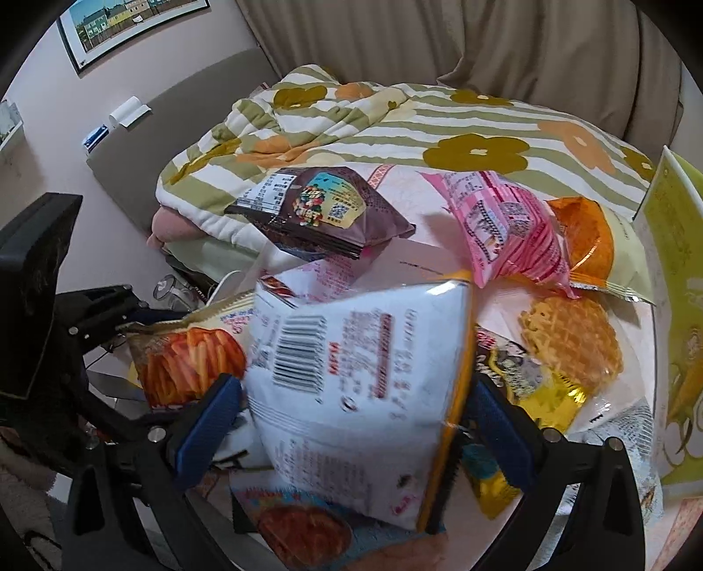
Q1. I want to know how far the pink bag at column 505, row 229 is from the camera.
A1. 14.7 centimetres

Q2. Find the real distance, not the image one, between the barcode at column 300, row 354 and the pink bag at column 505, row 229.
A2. 14.1 centimetres

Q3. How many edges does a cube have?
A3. A cube has twelve edges.

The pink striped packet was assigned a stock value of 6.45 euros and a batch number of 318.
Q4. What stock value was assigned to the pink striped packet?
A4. The pink striped packet was assigned a stock value of 6.45 euros.

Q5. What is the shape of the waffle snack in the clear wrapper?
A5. Roughly round and flat

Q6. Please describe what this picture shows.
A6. A black gripper holds a white-backed packet with a barcode above an assortment of colourful snack packages, with a bed and a curtain in the background.

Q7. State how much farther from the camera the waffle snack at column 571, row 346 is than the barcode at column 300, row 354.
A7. 2.3 centimetres

